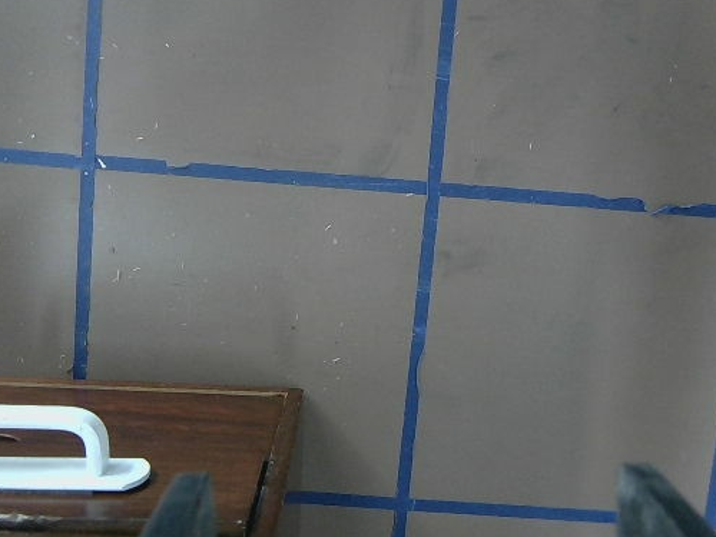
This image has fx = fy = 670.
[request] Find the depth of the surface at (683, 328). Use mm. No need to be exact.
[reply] Roughly 494 mm
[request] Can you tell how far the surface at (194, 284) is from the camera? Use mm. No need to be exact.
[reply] Roughly 482 mm
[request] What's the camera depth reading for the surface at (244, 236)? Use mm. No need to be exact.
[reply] Roughly 477 mm
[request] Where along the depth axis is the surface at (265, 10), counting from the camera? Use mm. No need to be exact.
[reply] Roughly 452 mm
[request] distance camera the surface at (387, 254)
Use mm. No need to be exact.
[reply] Roughly 481 mm
